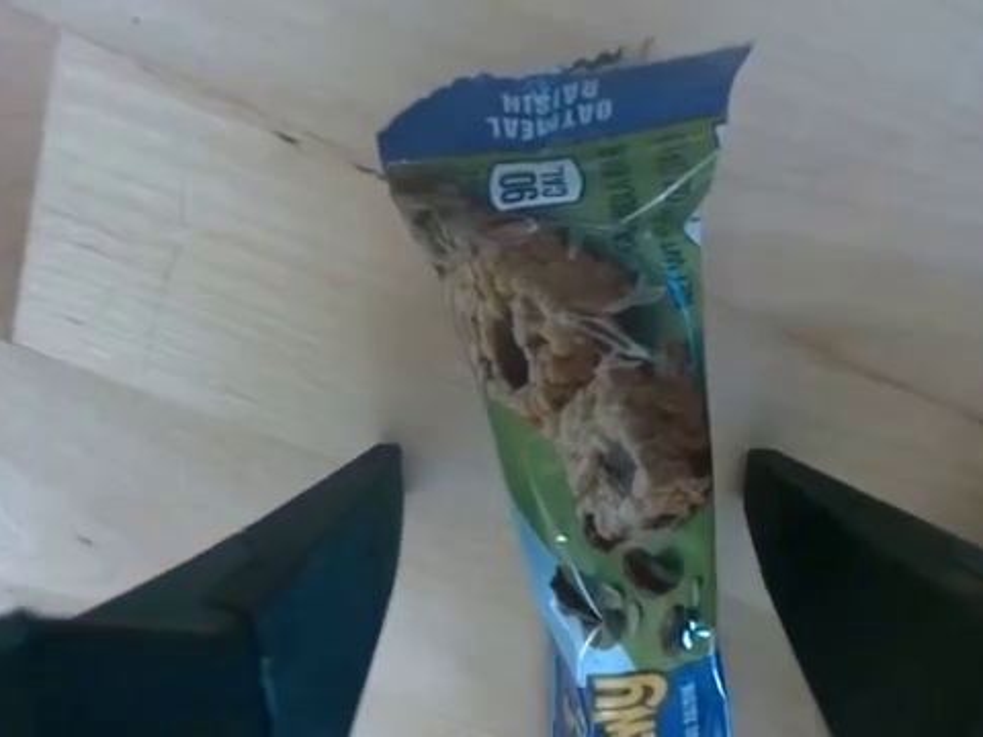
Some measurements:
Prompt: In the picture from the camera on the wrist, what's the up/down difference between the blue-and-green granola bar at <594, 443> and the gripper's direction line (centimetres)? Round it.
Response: up by 2

